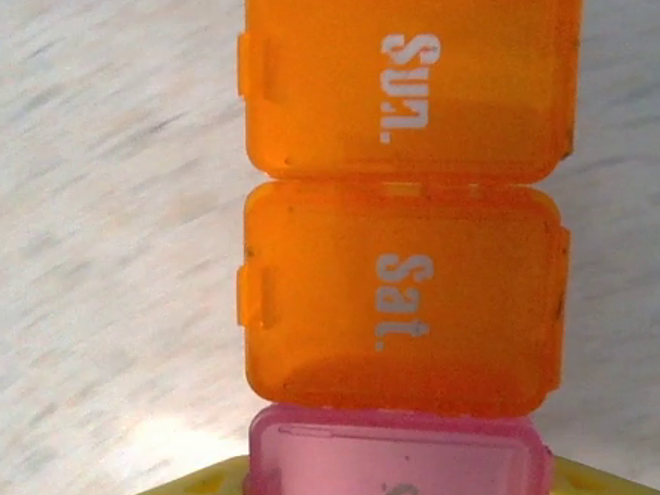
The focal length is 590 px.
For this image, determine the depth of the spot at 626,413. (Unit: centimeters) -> 10.9
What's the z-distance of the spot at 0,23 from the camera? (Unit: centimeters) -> 14.8
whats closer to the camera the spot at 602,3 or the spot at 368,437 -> spot at 368,437
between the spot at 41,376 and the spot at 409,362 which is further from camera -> spot at 41,376
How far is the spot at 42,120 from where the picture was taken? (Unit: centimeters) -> 14.7
